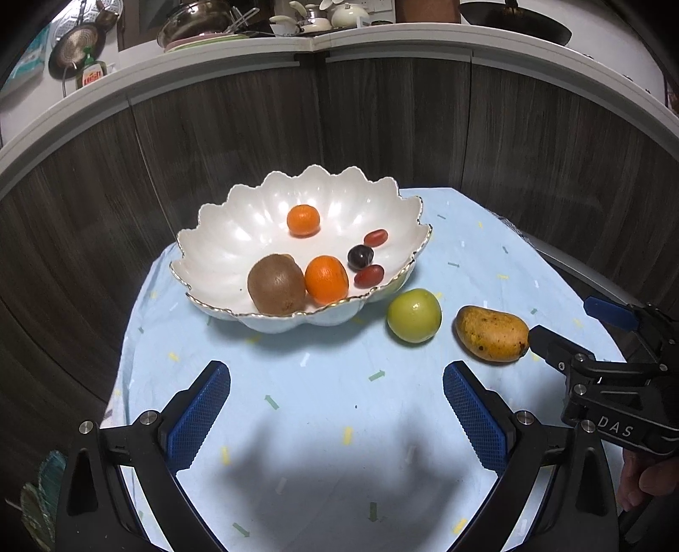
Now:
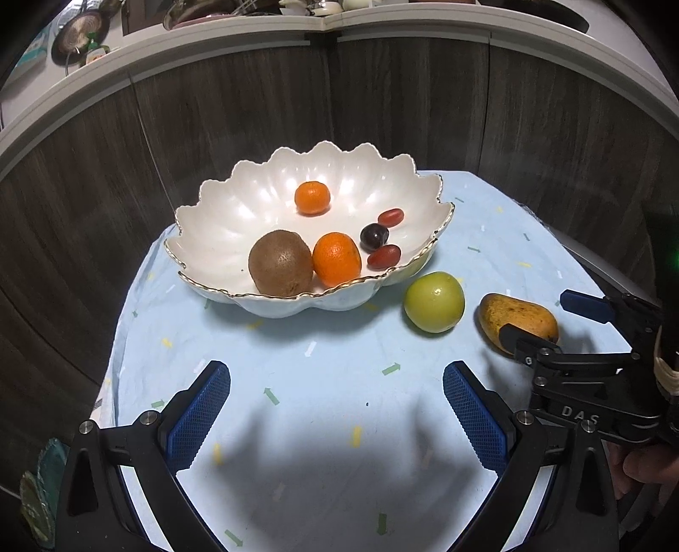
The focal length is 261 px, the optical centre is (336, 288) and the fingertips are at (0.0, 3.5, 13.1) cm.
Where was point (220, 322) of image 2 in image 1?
[222, 337]
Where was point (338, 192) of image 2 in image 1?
[327, 215]
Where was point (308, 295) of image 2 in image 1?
[302, 313]
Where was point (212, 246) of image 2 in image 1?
[213, 268]
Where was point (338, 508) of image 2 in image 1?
[333, 499]
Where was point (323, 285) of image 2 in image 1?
[315, 304]
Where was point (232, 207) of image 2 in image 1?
[230, 230]
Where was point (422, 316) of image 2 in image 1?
[403, 328]
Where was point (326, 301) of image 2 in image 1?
[317, 318]
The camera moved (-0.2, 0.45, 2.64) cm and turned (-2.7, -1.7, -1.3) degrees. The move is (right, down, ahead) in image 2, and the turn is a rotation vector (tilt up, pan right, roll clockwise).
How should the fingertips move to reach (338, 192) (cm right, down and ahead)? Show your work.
In image 1: (327, 215)
Lens distortion: small
With the camera's turn undone = (327, 215) rotated by (2.7, 1.7, 1.3) degrees = (336, 201)
Parallax in y = 201 - 192 = 9 px, too small to triangulate
Depth: about 33.6 cm
Right of the camera: about 0.3 cm
Down from the camera: about -13.0 cm
Offset = (right, down, depth) - fingertips = (0.3, -13.0, 33.6) - (0.0, 3.5, 13.1) = (0.3, -16.5, 20.5) cm
Between the fingers? no
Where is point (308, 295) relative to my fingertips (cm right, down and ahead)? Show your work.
In image 1: (302, 313)
Lens distortion: small
With the camera's turn undone = (302, 313) rotated by (2.7, 1.7, 1.3) degrees = (310, 300)
Parallax in y = 300 - 295 = 5 px, too small to triangulate
Depth: about 15.8 cm
Right of the camera = (x - centre x) * depth / focal length = (308 - 336) * 15.8 / 261 = -1.7 cm
Down from the camera = (y - centre y) * depth / focal length = (295 - 288) * 15.8 / 261 = 0.4 cm
Offset = (right, down, depth) - fingertips = (-1.7, 0.4, 15.8) - (0.0, 3.5, 13.1) = (-1.7, -3.1, 2.7) cm
Between the fingers? no
